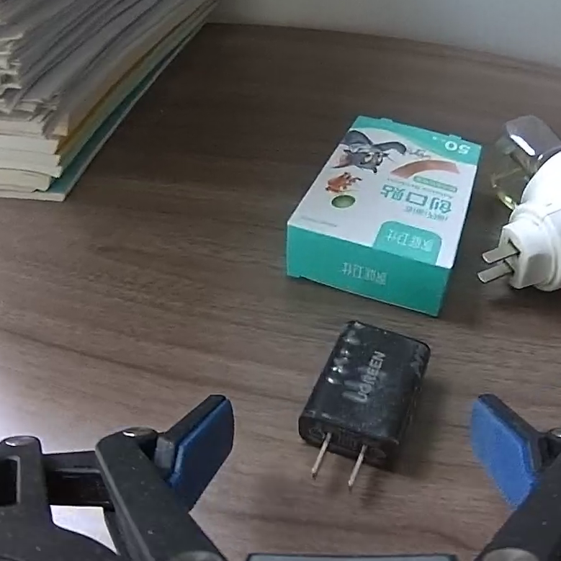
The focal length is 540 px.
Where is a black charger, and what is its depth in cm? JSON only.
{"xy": [368, 389], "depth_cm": 18.1}
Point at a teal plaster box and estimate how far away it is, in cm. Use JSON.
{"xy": [389, 212], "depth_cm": 22.9}
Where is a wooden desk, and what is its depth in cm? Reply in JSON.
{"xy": [69, 295], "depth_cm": 22.5}
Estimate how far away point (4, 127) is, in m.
0.230
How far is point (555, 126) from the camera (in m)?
0.367
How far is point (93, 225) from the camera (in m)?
0.258
